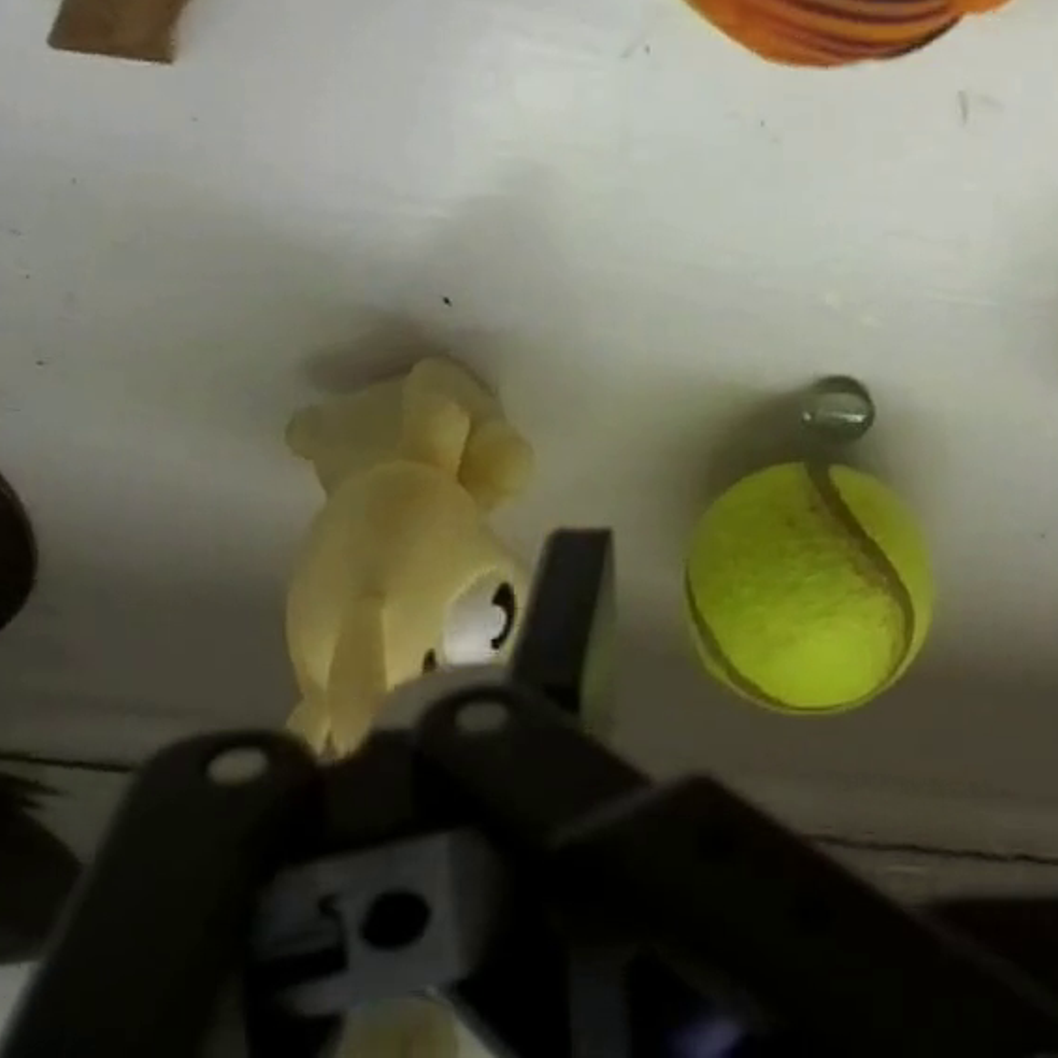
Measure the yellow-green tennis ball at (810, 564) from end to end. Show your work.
True size ~ 6.1 cm
Edge pixels: (810, 464), (810, 713)
Size in pixels = 713 - 464 = 249 px
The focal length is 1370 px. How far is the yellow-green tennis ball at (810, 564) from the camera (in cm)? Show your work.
Depth = focal length * true size / size in pixels = 1370 * 6.1 / 249 = 33.6 cm
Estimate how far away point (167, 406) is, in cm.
36.0
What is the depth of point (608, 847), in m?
0.09
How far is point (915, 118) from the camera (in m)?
0.32
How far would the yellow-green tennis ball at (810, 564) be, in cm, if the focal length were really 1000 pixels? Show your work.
Depth = focal length * true size / size in pixels = 1000 * 6.1 / 249 = 24.5 cm
